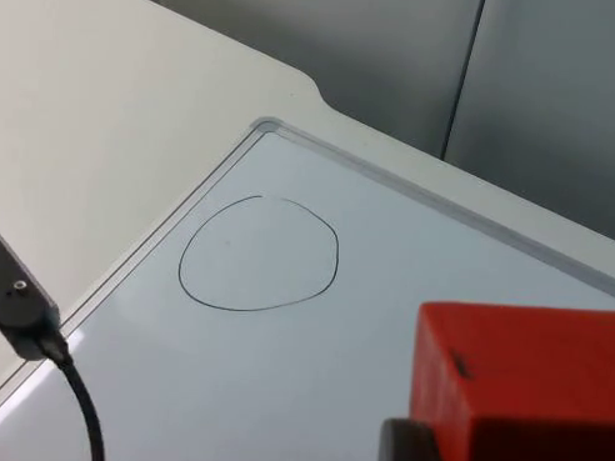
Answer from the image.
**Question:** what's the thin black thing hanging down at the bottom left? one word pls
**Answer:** Cable

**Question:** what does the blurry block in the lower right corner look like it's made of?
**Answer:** Red plastic, by the look of it

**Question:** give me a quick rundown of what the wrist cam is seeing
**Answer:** The camera looks down at a smooth pale board with a grey edge, lying on an off-white surface, with a rough loop drawn on it in dark ink. A blurry red part pokes in at the lower right, and a dark piece with a black cable is at the left edge. Grey panels fill the top right.

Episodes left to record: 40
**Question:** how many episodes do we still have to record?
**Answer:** 40 episodes

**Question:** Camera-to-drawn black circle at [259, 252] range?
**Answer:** 64.2 centimetres

